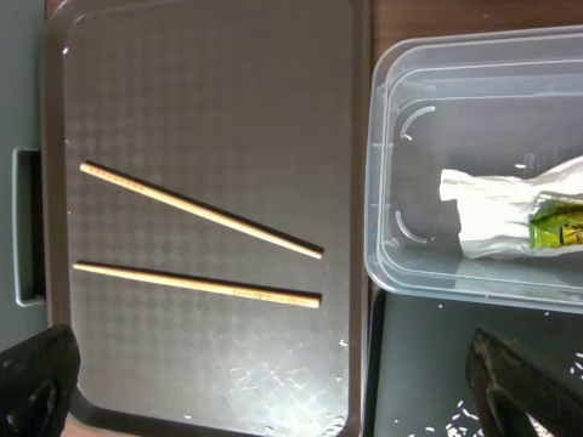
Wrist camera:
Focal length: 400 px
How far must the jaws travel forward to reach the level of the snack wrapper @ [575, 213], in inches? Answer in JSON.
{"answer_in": 6.0}
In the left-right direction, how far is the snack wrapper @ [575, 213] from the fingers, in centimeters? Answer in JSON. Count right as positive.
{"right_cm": 19.1}
